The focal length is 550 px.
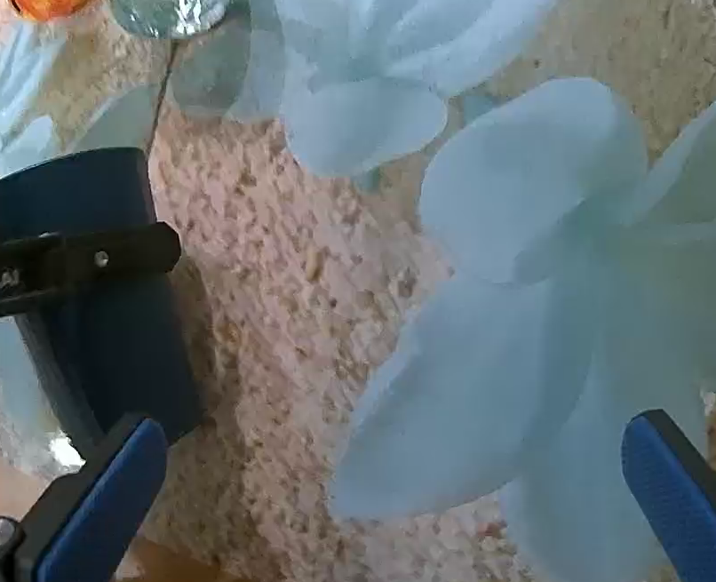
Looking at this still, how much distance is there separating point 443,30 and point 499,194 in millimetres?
78

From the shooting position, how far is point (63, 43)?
0.312 meters

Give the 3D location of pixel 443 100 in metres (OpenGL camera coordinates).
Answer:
(0.034, 0.077, -0.211)

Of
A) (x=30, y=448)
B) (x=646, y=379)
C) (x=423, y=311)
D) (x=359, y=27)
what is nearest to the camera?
(x=646, y=379)

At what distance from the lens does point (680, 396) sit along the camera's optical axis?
0.169m

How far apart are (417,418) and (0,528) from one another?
0.513 ft

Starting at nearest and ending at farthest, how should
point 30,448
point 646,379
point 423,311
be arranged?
point 646,379 → point 423,311 → point 30,448

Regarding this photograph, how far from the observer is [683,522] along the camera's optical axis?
79mm

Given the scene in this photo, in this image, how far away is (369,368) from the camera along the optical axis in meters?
0.212

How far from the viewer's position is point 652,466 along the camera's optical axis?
93 mm

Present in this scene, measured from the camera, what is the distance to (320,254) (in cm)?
22.4

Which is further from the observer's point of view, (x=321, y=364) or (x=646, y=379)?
(x=321, y=364)

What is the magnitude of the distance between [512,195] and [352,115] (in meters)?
0.077

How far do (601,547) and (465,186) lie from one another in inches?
5.89

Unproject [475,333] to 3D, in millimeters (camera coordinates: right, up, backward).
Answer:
(43, -16, -199)

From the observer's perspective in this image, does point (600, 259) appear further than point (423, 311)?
No

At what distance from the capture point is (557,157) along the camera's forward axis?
0.193m

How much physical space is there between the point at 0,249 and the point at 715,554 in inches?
6.93

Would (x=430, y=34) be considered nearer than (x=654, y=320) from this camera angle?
No

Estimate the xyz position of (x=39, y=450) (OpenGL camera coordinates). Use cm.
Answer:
(-19.6, -9.9, -28.3)

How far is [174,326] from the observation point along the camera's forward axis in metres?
0.212

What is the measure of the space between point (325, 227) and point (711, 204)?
0.154 meters

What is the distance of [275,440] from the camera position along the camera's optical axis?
224 mm
